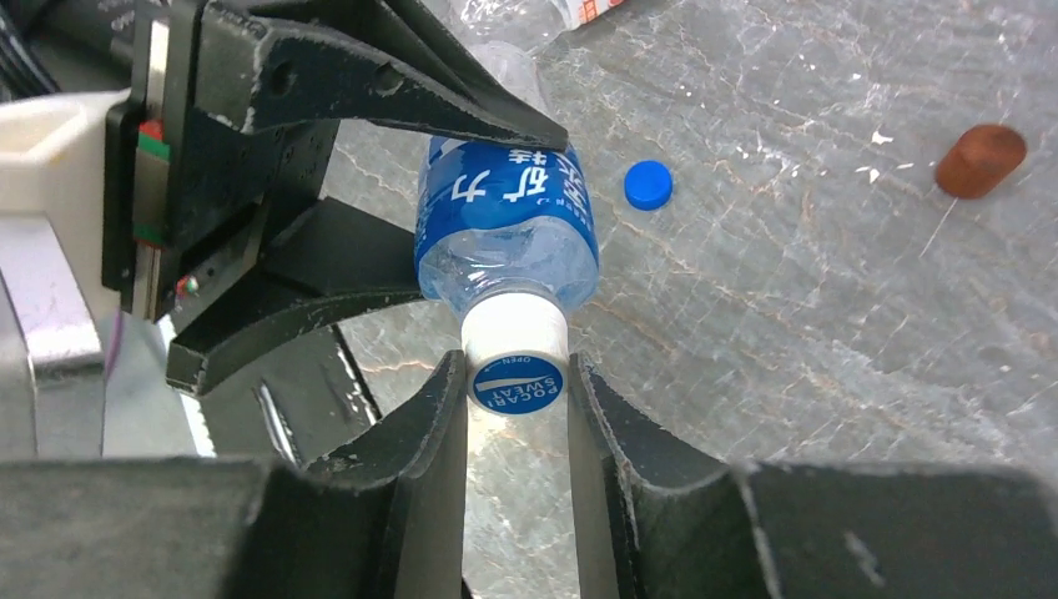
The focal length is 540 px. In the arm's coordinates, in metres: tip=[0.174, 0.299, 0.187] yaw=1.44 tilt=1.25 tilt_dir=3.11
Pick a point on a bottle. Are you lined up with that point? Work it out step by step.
Bottle: pixel (504, 227)
Going straight down, the gripper lands at: (520, 361)
Error right in the image: about -0.005 m
Error up in the image: about 0.042 m
Image right, in the arm's axes = (cos(yaw), sin(yaw)) = (cos(1.44), sin(1.44)) = (0.130, 0.991)
Image up, in the arm's axes = (-sin(yaw), cos(yaw)) = (-0.991, 0.130)
Move = error right * image right + error up * image up = -0.005 * (0.130, 0.991) + 0.042 * (-0.991, 0.130) = (-0.042, 0.001) m
Goal = tip + move = (0.174, 0.299) + (-0.042, 0.001) = (0.132, 0.300) m
Distance to move = sqrt((-0.042)^2 + 0.001^2) = 0.042 m
Lined up (within 0.02 m)? 0.042 >= 0.02, so no
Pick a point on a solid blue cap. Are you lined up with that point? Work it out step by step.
Solid blue cap: pixel (648, 180)
Going straight down, the gripper lands at: (520, 361)
Error right in the image: about 0.036 m
Error up in the image: about 0.151 m
Image right, in the arm's axes = (cos(yaw), sin(yaw)) = (cos(1.44), sin(1.44)) = (0.130, 0.991)
Image up, in the arm's axes = (-sin(yaw), cos(yaw)) = (-0.991, 0.130)
Move = error right * image right + error up * image up = 0.036 * (0.130, 0.991) + 0.151 * (-0.991, 0.130) = (-0.145, 0.055) m
Goal = tip + move = (0.174, 0.299) + (-0.145, 0.055) = (0.029, 0.354) m
Distance to move = sqrt((-0.145)^2 + 0.055^2) = 0.155 m
Lined up (within 0.02 m)? 0.155 >= 0.02, so no
